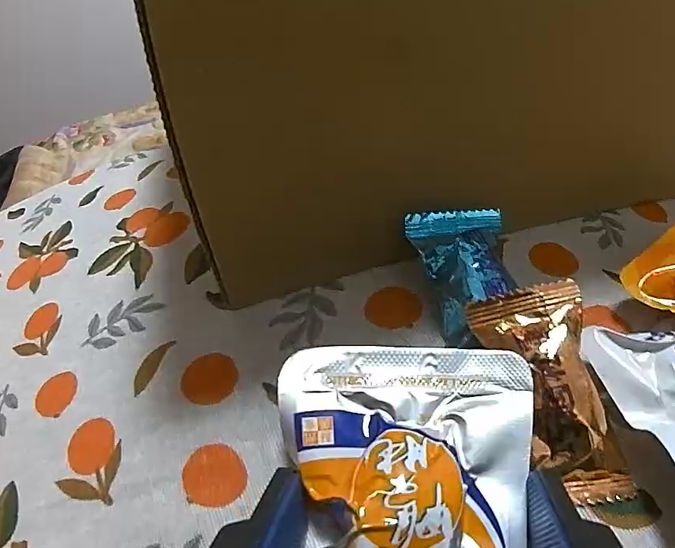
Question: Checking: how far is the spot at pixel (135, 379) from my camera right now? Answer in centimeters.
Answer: ~15.8 centimeters.

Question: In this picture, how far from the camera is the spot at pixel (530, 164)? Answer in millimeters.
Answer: ~170 millimeters.

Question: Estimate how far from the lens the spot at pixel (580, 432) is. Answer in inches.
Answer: ~4.4 inches.

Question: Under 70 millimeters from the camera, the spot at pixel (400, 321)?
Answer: No.

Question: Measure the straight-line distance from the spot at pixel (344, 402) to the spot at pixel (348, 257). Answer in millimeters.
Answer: ~71 millimeters.

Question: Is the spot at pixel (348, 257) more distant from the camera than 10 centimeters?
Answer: Yes.

